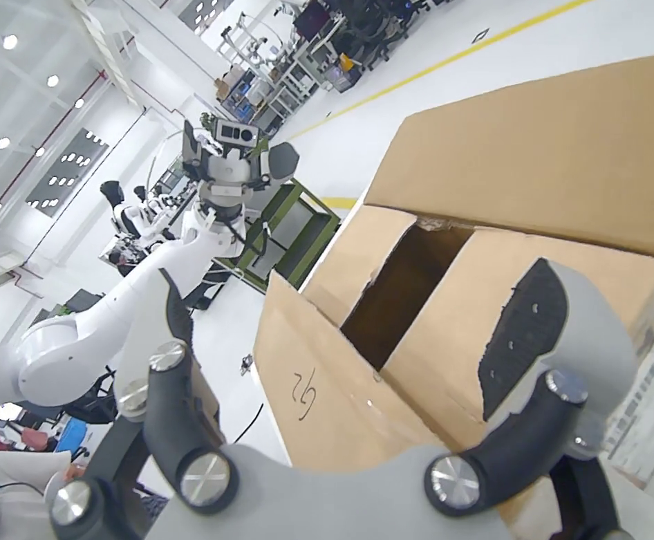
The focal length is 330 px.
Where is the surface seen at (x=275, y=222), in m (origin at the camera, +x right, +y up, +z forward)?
(-0.322, 0.286, 2.012)

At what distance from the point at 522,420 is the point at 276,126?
20.875 ft

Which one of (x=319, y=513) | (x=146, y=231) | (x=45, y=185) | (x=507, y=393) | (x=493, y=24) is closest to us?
(x=319, y=513)

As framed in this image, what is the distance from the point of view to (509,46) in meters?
1.954

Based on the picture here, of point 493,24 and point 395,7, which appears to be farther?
point 395,7

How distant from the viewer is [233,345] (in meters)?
2.542

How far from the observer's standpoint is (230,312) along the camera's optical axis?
2.988 m

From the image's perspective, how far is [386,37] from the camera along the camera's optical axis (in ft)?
12.517

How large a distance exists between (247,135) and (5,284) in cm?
704.5

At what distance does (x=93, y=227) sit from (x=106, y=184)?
3.312 meters

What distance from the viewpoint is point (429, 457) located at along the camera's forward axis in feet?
0.203

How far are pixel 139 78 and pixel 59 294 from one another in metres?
3.975

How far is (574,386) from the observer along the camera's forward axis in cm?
6.4

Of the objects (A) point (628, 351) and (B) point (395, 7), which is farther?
(B) point (395, 7)

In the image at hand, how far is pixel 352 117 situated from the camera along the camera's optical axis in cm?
353.9

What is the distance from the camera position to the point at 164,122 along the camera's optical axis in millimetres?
5927

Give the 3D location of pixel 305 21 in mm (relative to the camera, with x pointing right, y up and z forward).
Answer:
(-296, 3101, 3894)
